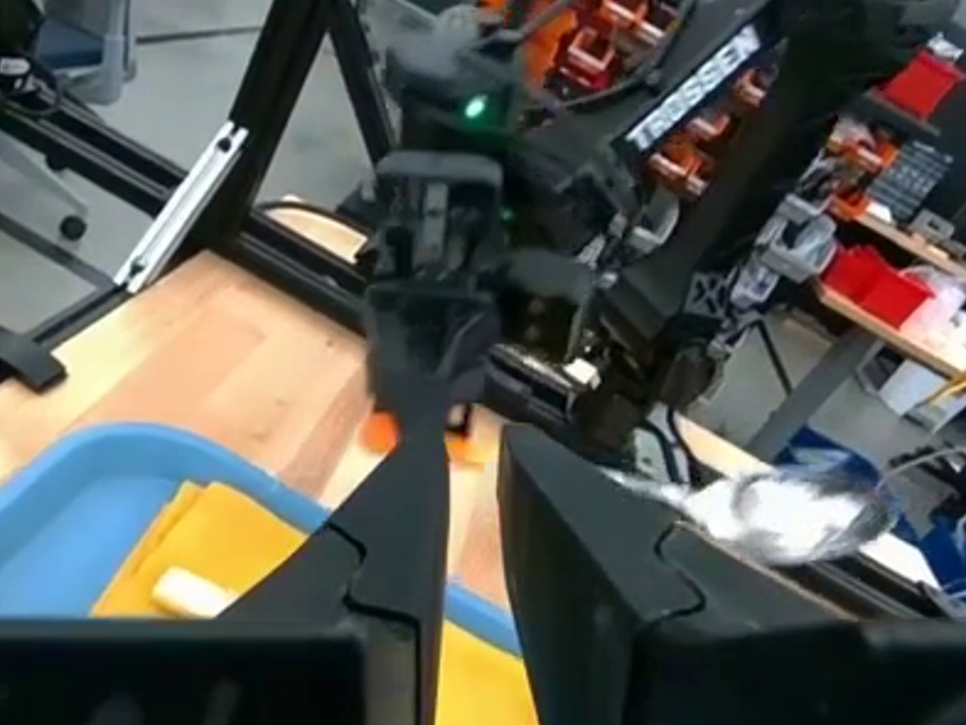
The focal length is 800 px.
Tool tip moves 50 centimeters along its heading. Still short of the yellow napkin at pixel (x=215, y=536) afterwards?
No
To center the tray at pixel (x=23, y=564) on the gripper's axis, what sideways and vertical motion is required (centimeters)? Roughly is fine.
Left by 17 centimeters, then down by 17 centimeters
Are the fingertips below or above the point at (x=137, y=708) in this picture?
Above
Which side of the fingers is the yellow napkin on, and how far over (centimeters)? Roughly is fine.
Left by 10 centimeters
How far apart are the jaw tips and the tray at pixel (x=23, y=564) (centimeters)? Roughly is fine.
31 centimeters
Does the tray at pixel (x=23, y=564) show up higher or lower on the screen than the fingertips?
Lower
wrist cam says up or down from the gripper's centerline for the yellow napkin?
Down
